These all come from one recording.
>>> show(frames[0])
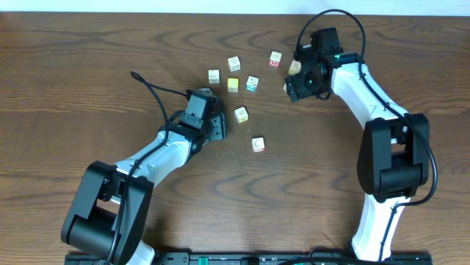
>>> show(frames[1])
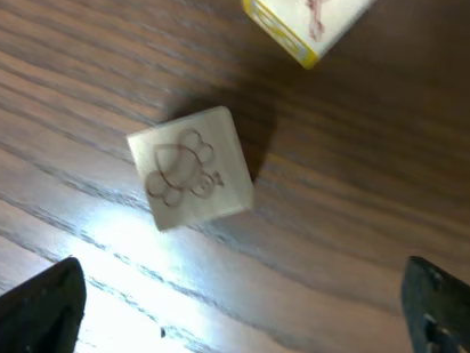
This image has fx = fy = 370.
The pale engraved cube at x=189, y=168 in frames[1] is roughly 3.1cm across.
